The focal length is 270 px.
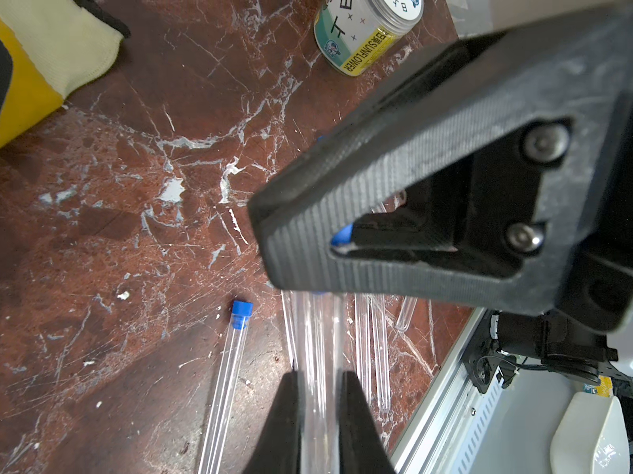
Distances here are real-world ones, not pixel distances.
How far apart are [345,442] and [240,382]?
18.5cm

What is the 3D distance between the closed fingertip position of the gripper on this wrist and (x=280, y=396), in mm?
19

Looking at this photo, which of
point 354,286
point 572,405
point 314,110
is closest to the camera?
point 354,286

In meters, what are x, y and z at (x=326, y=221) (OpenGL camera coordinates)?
(0.002, 0.003, -0.055)

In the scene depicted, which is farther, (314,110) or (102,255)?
(314,110)

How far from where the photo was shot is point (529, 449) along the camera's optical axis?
18.51 inches

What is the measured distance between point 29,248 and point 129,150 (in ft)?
0.267

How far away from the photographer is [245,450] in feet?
0.716

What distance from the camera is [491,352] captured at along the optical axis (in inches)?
15.99

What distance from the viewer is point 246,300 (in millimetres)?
231

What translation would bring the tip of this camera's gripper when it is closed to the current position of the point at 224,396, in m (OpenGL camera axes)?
(-0.075, -0.069, -0.119)

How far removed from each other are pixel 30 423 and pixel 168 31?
0.269m

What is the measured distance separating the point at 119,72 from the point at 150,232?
0.113m

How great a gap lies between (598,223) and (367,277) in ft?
0.187

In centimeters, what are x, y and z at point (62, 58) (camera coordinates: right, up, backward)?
(-16.4, 10.9, -17.5)

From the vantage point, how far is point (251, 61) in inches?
10.07

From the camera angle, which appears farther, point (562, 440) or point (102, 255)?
point (562, 440)

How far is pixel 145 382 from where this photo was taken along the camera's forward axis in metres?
0.188

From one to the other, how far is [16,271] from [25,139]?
0.076 meters

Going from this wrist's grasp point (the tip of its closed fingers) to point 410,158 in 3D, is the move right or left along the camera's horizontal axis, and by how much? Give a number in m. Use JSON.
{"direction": "right", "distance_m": 0.016}

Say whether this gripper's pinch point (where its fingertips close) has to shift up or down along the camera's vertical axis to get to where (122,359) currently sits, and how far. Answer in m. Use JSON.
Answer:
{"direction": "down", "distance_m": 0.028}

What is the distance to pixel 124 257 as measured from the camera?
7.42 inches

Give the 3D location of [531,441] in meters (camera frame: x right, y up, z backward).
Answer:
(0.393, -0.349, -0.478)

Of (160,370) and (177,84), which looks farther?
(177,84)

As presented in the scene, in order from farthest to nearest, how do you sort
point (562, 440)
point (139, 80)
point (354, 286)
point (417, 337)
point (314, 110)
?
point (562, 440), point (417, 337), point (314, 110), point (139, 80), point (354, 286)

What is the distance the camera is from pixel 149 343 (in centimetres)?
19.1

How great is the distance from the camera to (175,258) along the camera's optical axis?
205 mm
